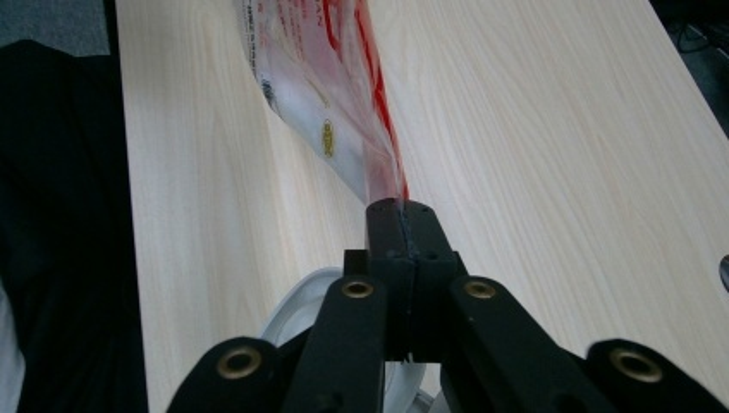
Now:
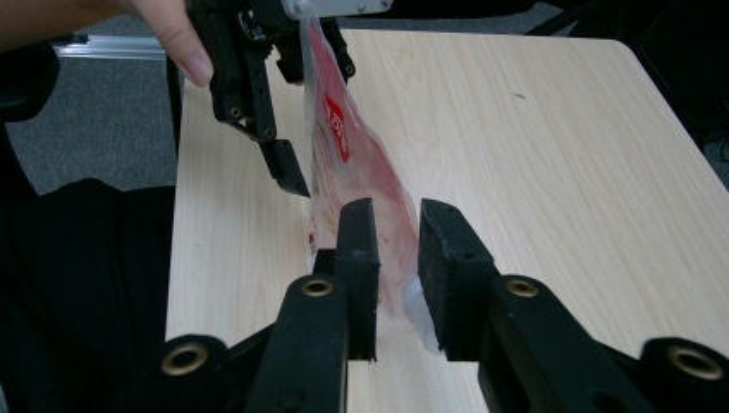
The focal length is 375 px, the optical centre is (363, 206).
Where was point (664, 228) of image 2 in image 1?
[604, 63]
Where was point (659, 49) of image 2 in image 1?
out of view
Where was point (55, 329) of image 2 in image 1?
[18, 176]
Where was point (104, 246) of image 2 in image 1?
[53, 102]
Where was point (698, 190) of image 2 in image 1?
[639, 30]
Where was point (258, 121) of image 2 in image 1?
out of view
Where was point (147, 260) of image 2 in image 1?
[102, 115]
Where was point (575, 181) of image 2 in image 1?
[523, 22]
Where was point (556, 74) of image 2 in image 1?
out of view
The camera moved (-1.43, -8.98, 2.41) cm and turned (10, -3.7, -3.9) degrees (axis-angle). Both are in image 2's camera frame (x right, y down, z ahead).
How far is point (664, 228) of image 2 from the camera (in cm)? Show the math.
In image 1: (604, 63)
Lens distortion: small
Corrected for the turn = (604, 63) rotated by (-10, 3.7, 3.9) degrees = (634, 146)
Parallax in y = 146 − 228 = -82 px
Pixels from centre = 146 − 206 = -60 px
Depth = (focal length × move down − pixels from centre × move ahead) ÷ parallax = (375 × (-8.98) − (-60) × 2.41) ÷ (-82) = (-3367.5 − (-144.6)) ÷ (-82) = -3222.9 ÷ (-82) = 39.3 cm
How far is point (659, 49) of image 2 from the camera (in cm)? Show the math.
In image 1: out of view, so can't triangulate
Estimated depth ≈ 122.0 cm
